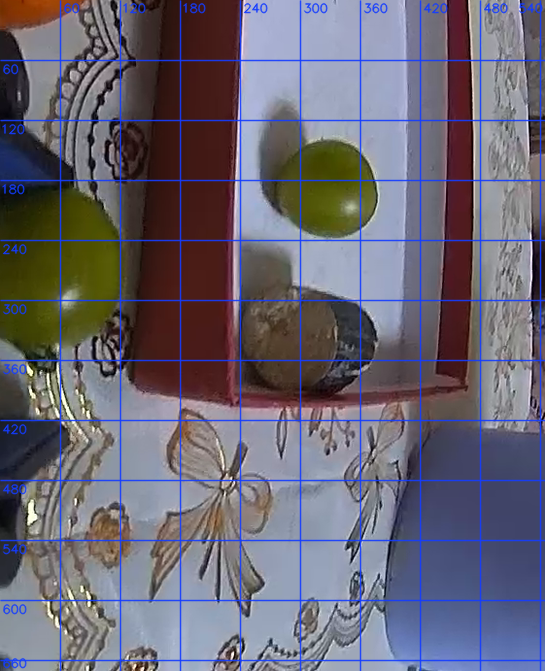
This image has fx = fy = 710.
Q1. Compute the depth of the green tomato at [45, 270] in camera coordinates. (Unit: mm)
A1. 124

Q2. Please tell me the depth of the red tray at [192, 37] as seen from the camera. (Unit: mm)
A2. 190

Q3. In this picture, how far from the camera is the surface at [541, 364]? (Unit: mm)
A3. 1081

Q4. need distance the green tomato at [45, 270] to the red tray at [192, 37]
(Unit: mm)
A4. 99

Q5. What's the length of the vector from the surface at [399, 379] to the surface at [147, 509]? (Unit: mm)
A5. 171

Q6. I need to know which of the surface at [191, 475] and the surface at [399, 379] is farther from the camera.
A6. surface at [399, 379]

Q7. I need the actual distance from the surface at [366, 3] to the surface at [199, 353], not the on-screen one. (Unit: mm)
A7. 220

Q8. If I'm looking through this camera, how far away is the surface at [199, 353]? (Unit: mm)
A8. 183

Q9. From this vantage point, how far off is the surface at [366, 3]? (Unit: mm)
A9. 317

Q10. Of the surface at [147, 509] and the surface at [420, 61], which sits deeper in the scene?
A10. surface at [420, 61]

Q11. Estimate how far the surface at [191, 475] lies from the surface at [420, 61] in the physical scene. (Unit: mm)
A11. 248

